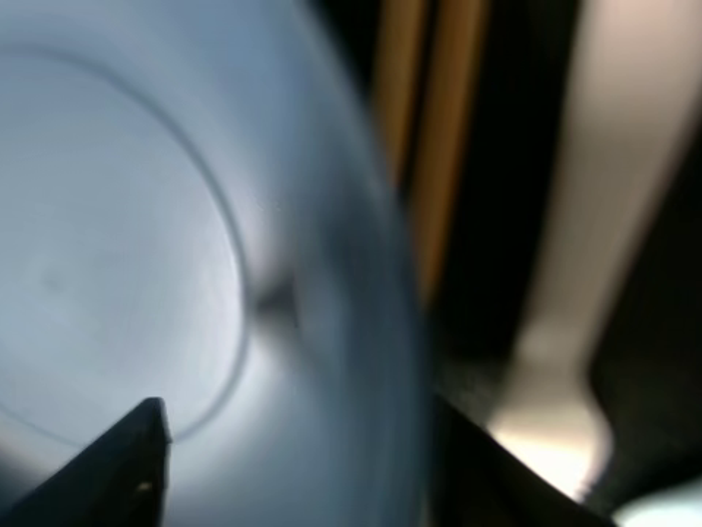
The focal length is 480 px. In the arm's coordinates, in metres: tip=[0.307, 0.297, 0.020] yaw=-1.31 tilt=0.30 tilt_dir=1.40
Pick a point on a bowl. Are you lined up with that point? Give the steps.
Bowl: at (75, 251)
Spot straight below the gripper: (312, 378)
Error right in the picture: about -0.064 m
Error up in the picture: about 0.026 m
Picture right, in the arm's axes = (cos(yaw), sin(yaw)) = (cos(-1.31), sin(-1.31)) = (0.258, -0.966)
Picture up, in the arm's axes = (-sin(yaw), cos(yaw)) = (0.966, 0.258)
Move = error right * picture right + error up * picture up = -0.064 * (0.258, -0.966) + 0.026 * (0.966, 0.258) = (0.009, 0.069) m
New position = tip + move = (0.307, 0.297) + (0.009, 0.069) = (0.316, 0.366) m
Length of the move = sqrt(0.009^2 + 0.069^2) = 0.070 m
Lined up (within 0.02 m)? 0.070 >= 0.02, so no
